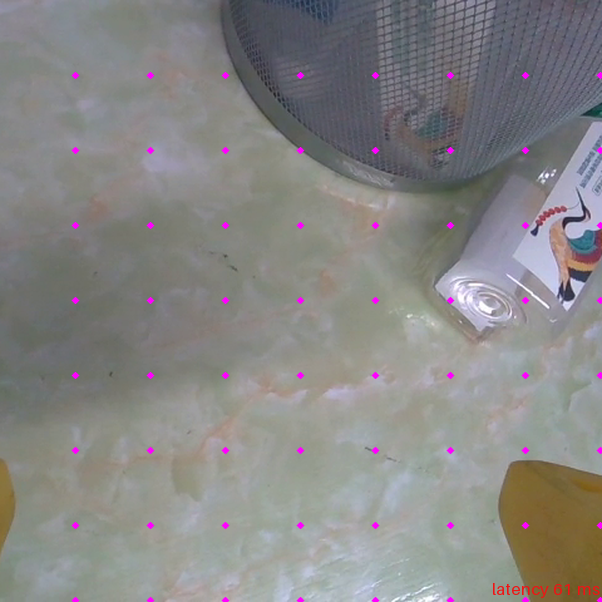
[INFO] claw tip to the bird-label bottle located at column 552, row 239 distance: 21.3 cm
